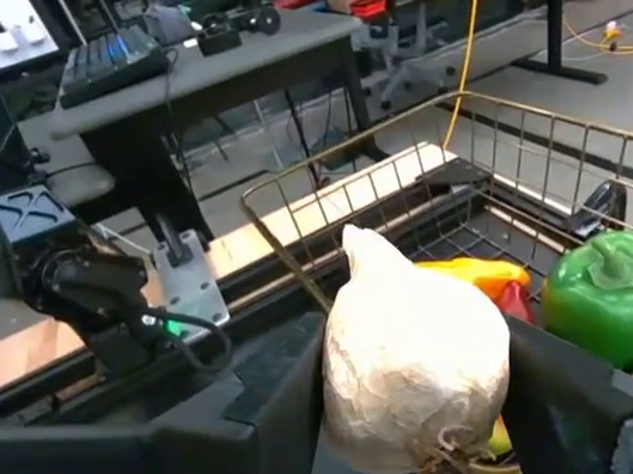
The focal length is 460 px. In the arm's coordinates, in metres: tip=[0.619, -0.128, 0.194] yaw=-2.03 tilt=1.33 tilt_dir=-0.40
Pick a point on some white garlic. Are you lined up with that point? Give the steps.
White garlic: pixel (412, 357)
Where the gripper would land if lowered vertically: (415, 331)
Gap right in the picture ≈ 0.000 m
Gap up in the picture ≈ -0.021 m
Picture right, in the arm's axes = (cos(yaw), sin(yaw)) = (cos(-2.03), sin(-2.03)) = (-0.443, -0.896)
Picture up, in the arm's axes = (-sin(yaw), cos(yaw)) = (0.896, -0.443)
Move = gap right * picture right + gap up * picture up = 0.000 * (-0.443, -0.896) + (-0.021) * (0.896, -0.443) = (-0.019, 0.009) m
Target = tip + move = (0.619, -0.128) + (-0.019, 0.009) = (0.600, -0.119) m
Length of the move = sqrt((-0.019)^2 + 0.009^2) = 0.021 m
Lined up (within 0.02 m)? 0.021 >= 0.02, so no
